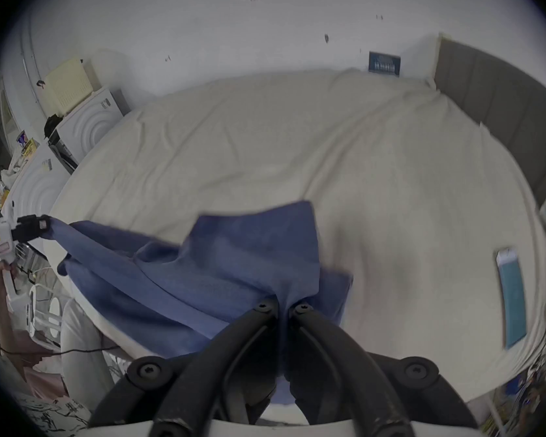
**Quick one: depth of the spot at pixel (170,82)?**
Approx. 36.5 in

**How distant is the spot at pixel (224,139) from the spot at pixel (168,189)?**
Approx. 6.5 in

**Which is closer to where the photo was taken from, the spot at pixel (210,243) or the spot at pixel (224,139)?**
The spot at pixel (210,243)

**Let me know the depth of the spot at pixel (299,361).**
Approx. 2.8 in

**Is it more than 5 in from the camera to the spot at pixel (168,189)? Yes or no?**
Yes

**Camera-to-spot at pixel (257,234) range?**
Approx. 8.8 in

**Quick one: depth of the spot at pixel (375,179)?**
Approx. 9.9 in

